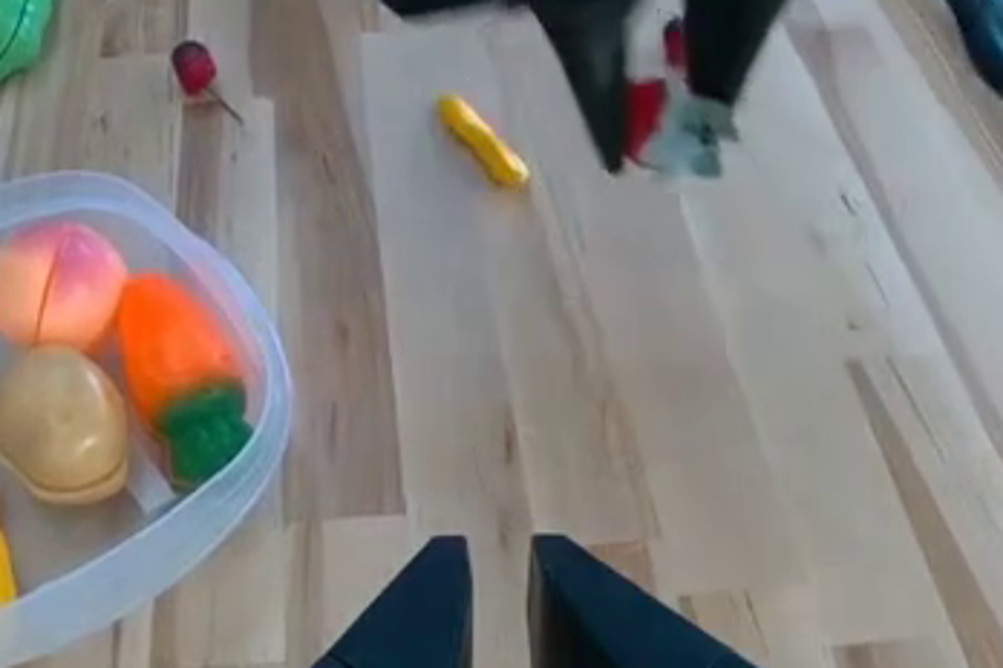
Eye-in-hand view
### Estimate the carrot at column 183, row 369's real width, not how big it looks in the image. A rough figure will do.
I'd estimate 4 cm.

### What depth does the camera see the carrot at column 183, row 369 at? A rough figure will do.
Depth: 32 cm.

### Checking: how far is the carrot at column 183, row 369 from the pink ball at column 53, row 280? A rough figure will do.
Somewhere around 6 cm.

